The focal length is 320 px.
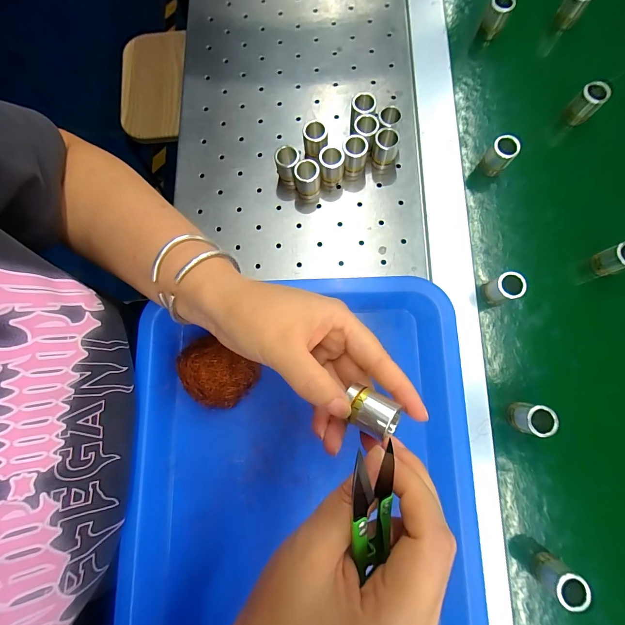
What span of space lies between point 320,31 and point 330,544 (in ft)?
1.480

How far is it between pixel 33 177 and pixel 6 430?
0.512 feet

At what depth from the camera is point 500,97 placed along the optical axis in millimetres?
330

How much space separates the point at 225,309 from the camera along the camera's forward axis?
7.62 inches

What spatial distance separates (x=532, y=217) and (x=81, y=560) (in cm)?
43.9

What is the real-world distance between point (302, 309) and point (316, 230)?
14.2cm

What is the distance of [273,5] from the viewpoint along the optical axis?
0.354 meters

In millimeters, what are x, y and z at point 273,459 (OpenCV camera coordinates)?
(-32, 120, 264)

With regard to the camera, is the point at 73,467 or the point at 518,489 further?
the point at 518,489

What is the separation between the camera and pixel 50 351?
19.2 centimetres

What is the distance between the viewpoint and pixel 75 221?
239 mm

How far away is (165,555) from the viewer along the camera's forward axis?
0.242 meters

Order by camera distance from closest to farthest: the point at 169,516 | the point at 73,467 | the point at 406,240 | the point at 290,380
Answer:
1. the point at 290,380
2. the point at 73,467
3. the point at 169,516
4. the point at 406,240

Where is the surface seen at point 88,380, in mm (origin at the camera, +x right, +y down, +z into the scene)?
(-147, 45, 212)

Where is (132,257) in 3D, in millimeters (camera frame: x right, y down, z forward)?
(-131, -40, 234)

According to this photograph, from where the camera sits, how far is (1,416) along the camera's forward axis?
0.172 metres

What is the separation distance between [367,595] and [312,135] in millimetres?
325

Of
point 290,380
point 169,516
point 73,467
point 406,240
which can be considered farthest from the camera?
point 406,240

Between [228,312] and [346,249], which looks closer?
[228,312]

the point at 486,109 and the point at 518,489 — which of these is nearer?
the point at 518,489

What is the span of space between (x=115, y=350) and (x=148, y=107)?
2.101ft

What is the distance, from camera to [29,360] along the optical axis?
182 millimetres

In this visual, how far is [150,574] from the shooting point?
0.235 m
